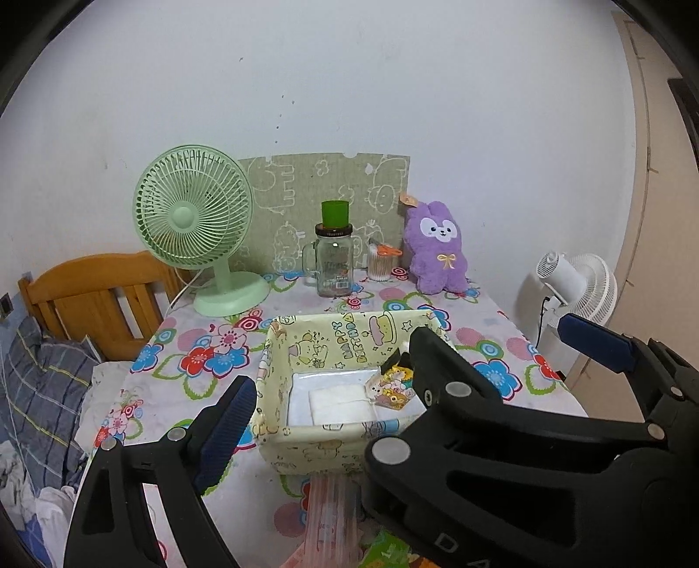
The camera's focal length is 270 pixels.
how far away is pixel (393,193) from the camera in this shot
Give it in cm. Roughly 58.7 centimeters
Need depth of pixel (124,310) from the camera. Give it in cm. Roughly 61.1 centimeters
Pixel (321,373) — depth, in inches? Roughly 13.4 inches
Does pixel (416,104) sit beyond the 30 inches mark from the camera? No
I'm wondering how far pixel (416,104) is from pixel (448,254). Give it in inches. Roughly 14.2 inches
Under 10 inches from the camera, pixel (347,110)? No
